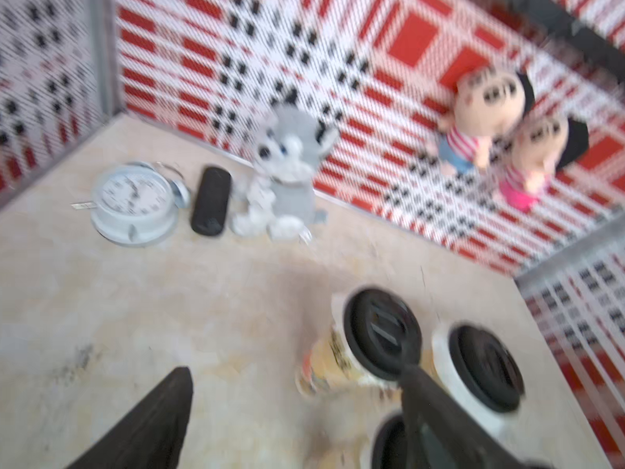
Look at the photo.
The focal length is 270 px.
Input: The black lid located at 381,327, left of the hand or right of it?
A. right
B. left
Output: A
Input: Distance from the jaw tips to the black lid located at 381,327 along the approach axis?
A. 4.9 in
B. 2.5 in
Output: A
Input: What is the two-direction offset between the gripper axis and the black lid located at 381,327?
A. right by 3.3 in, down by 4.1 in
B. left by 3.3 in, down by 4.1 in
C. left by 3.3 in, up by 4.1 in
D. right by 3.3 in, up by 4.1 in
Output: A
